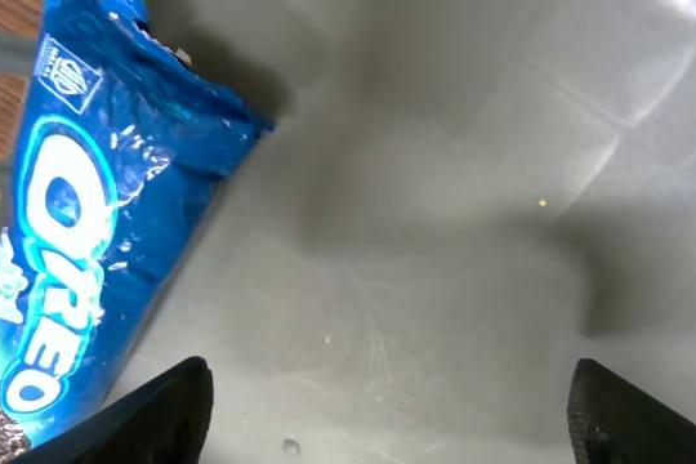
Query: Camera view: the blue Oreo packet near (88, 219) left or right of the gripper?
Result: Left.
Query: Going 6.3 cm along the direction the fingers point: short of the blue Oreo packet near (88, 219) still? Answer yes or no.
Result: No.
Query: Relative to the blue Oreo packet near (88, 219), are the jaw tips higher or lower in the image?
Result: Lower.
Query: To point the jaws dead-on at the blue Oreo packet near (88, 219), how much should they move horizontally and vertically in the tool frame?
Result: 7.6 cm left, 2.8 cm up.
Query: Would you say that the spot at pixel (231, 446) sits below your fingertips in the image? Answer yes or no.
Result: Yes.
